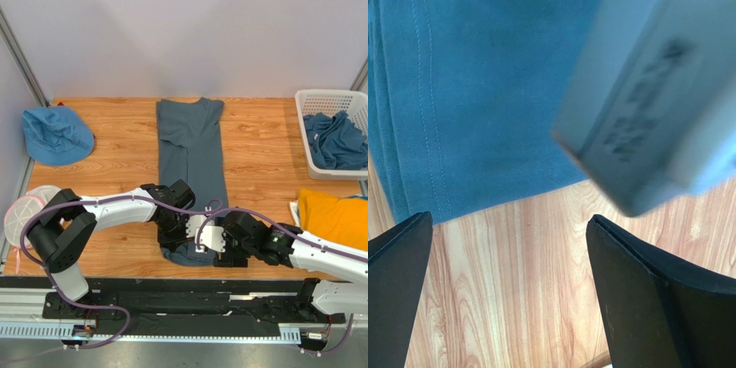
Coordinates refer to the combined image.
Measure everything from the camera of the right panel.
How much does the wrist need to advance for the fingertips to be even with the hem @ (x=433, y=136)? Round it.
The fingertips would draw even with the hem @ (x=433, y=136) after a forward move of 5 cm.

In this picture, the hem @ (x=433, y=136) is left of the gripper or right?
With the gripper as reference, the hem @ (x=433, y=136) sits to the left.

